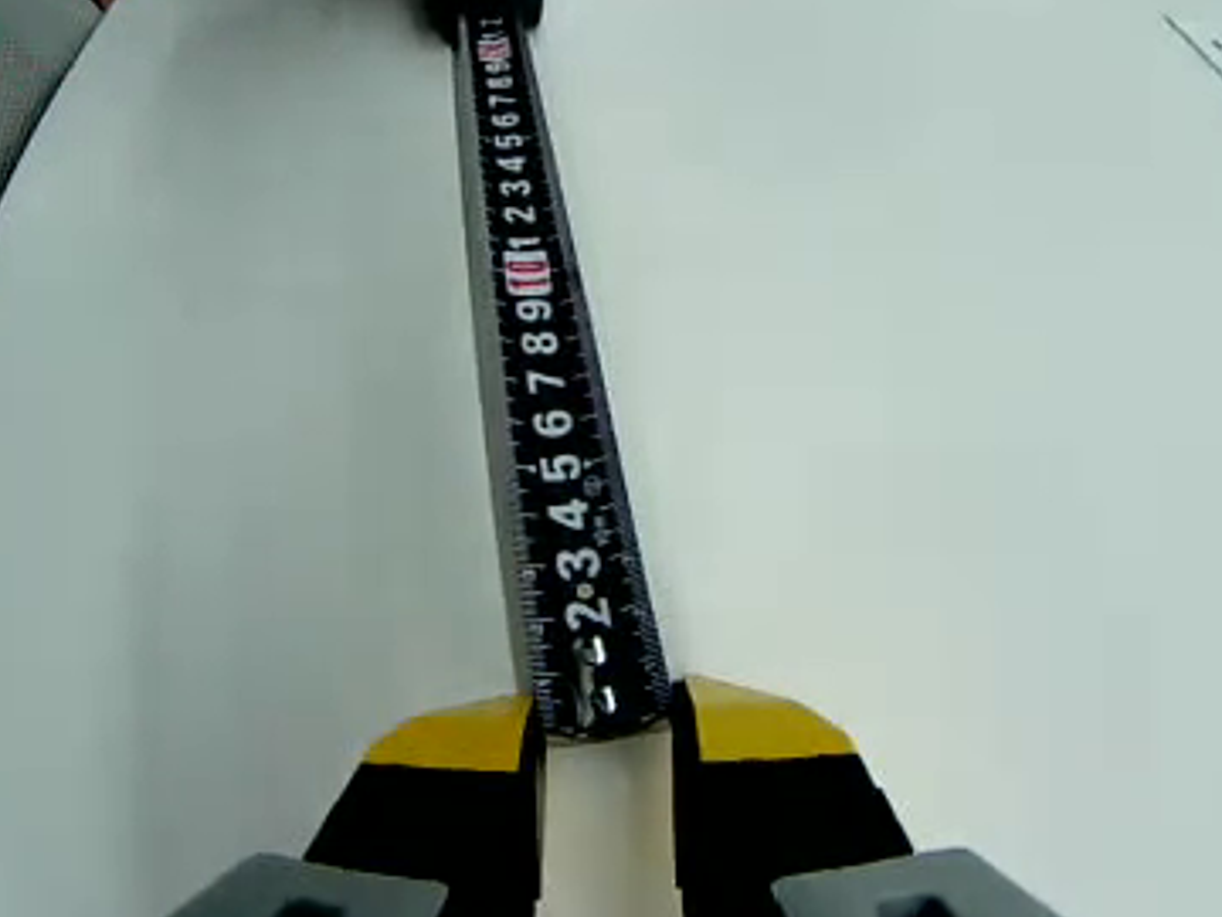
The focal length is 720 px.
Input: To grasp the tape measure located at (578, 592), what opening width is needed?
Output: 2.3 centimeters
